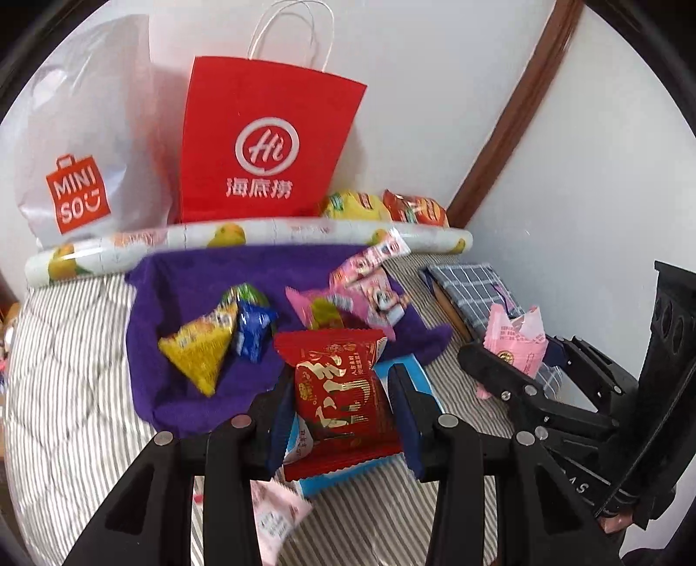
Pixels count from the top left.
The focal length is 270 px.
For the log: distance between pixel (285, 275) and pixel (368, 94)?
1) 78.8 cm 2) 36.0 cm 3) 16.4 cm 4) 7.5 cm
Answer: 2
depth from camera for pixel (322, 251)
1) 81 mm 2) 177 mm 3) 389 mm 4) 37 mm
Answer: 3
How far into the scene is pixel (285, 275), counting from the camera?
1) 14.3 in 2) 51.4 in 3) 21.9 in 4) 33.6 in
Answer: 1
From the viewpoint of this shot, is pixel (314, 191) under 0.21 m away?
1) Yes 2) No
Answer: 2
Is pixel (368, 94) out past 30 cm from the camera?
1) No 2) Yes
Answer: 2
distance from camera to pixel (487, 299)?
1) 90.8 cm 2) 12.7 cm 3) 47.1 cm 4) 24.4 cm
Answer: 3
